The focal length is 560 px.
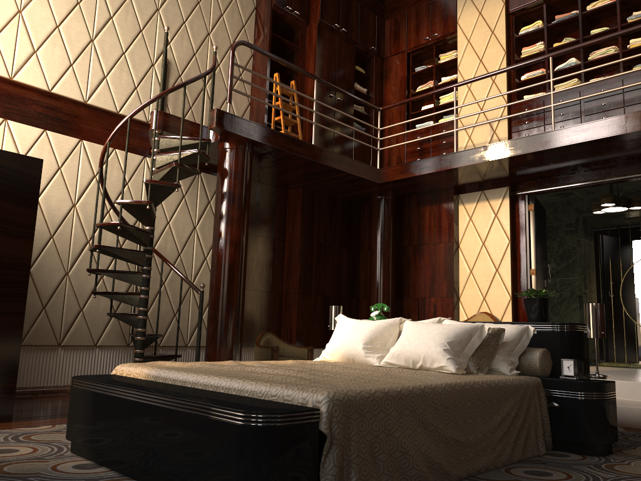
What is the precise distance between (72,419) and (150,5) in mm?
4376

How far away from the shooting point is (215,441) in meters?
1.69

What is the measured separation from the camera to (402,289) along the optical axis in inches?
256

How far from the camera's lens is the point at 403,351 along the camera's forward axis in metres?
2.91

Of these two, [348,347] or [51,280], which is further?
[51,280]

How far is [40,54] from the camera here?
15.2ft

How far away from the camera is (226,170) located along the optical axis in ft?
16.0

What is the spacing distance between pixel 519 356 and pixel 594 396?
16.5 inches

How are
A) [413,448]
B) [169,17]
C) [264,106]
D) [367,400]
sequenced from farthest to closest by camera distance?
[264,106], [169,17], [413,448], [367,400]

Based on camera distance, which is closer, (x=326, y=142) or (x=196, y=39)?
(x=196, y=39)

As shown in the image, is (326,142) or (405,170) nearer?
(405,170)

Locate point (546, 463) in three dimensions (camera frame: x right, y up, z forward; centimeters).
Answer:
(103, -102, 254)

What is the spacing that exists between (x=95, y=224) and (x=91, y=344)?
3.67 ft

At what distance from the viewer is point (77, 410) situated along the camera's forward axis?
7.78 ft

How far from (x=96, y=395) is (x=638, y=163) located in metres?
4.99

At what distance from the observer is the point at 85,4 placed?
4968mm

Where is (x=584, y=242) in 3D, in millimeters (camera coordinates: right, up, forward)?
(3292, -20, 6926)

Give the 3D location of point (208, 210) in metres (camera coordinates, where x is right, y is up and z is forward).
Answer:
(-1.16, 0.31, 5.72)

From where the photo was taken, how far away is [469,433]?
2.28m

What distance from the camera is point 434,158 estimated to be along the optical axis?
5.67 meters

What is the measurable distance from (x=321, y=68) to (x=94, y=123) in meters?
2.72

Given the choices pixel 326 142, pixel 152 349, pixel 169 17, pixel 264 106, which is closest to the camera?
pixel 152 349

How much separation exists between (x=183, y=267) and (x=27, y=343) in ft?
5.04
